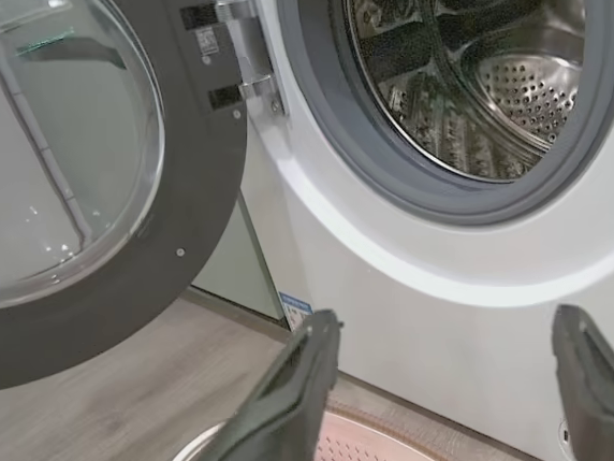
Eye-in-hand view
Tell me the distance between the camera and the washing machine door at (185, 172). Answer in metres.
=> 0.541
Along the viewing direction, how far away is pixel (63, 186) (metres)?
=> 0.498
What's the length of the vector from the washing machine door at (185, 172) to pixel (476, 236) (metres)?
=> 0.284
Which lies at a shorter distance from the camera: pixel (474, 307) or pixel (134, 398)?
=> pixel (474, 307)
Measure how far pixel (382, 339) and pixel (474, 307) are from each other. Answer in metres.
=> 0.174
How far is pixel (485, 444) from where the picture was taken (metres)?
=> 0.609
